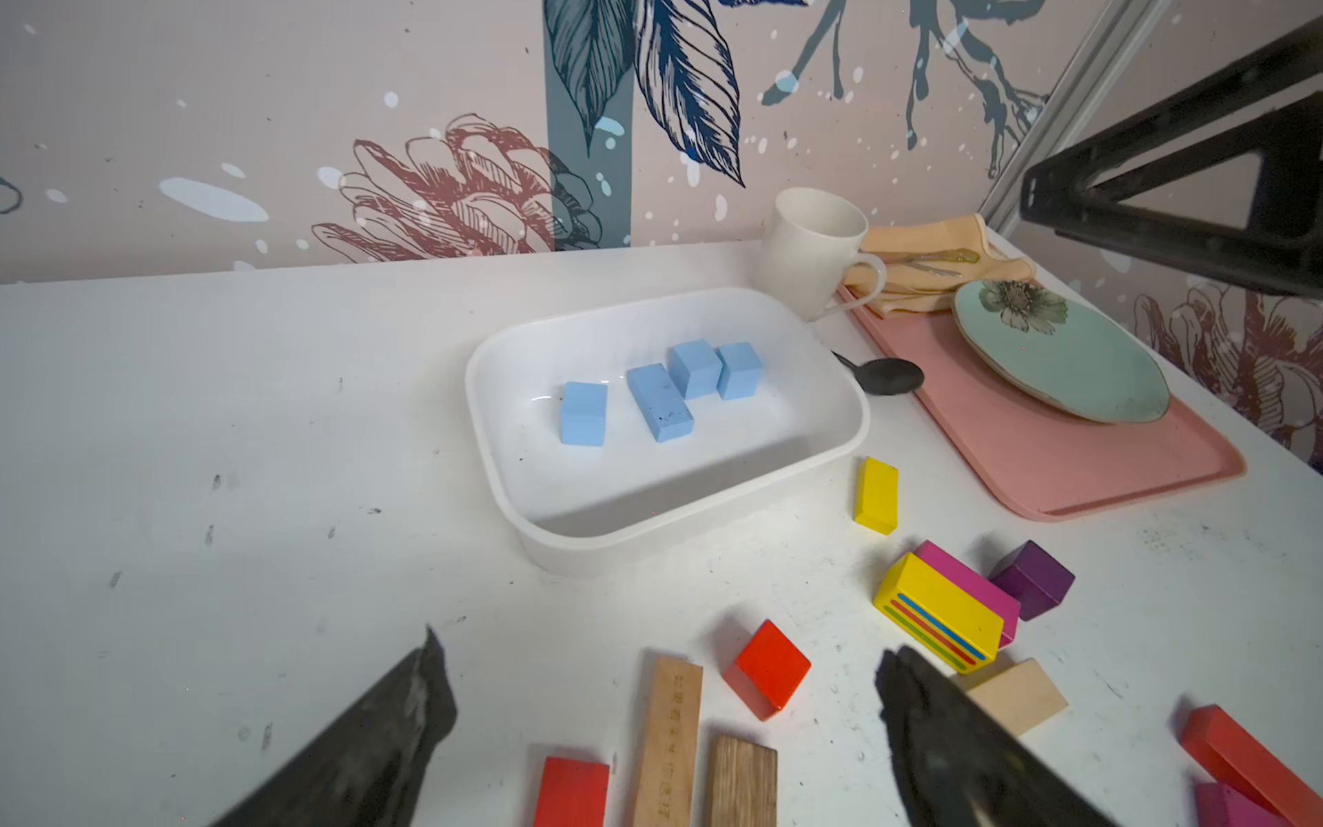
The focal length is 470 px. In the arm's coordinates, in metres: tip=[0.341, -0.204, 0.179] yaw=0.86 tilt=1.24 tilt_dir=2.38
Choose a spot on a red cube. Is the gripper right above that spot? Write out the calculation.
Red cube: pixel (773, 666)
Spot straight below the gripper: (610, 781)
Error right in the picture ≈ 0.077 m
Error up in the picture ≈ 0.042 m
Picture right, in the arm's axes = (cos(yaw), sin(yaw)) = (cos(0.86), sin(0.86)) = (0.652, 0.758)
Picture up, in the arm's axes = (-sin(yaw), cos(yaw)) = (-0.758, 0.652)
Move = error right × picture right + error up × picture up = 0.077 × (0.652, 0.758) + 0.042 × (-0.758, 0.652) = (0.018, 0.086) m
Target = tip + move = (0.341, -0.204) + (0.018, 0.086) = (0.359, -0.118) m
Length of the move = √(0.018² + 0.086²) = 0.088 m
Lined up (within 0.02 m)? 0.088 ≥ 0.02, so no
